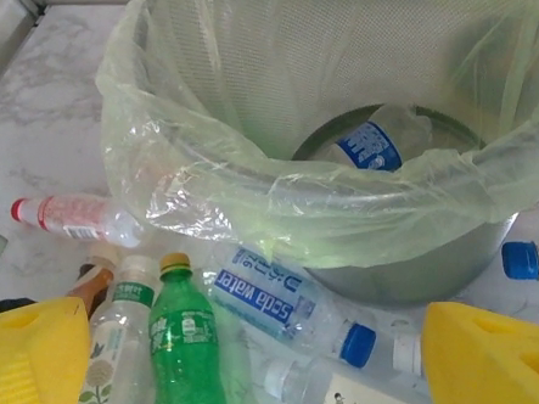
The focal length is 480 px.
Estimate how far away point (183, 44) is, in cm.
31.3
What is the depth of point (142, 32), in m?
0.281
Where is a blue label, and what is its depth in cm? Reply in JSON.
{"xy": [368, 145], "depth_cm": 45.4}
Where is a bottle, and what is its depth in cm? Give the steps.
Location: (184, 334)
Edge pixels: (151, 344), (216, 339)
Size in pixels = √((216 − 151)² + (344 − 339)²) = 65 px
Physical size ≈ 5.8 cm
Depth = focal length × physical size ÷ size in pixels = 480 × 5.8 ÷ 65 = 42.8 cm
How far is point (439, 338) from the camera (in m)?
0.085
